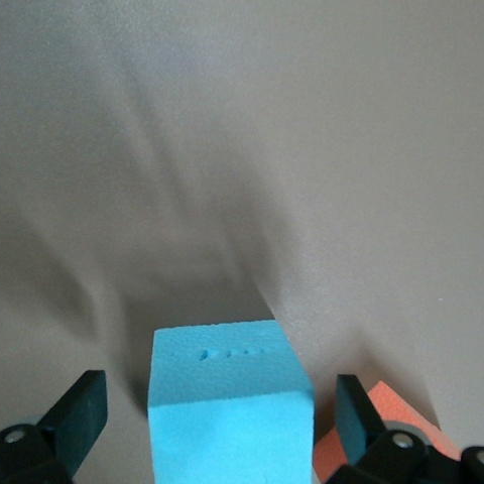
Under 20 mm from my fingertips to the loose light blue block located at (x=228, y=399)? Write 1 for yes and 0 for no.
0
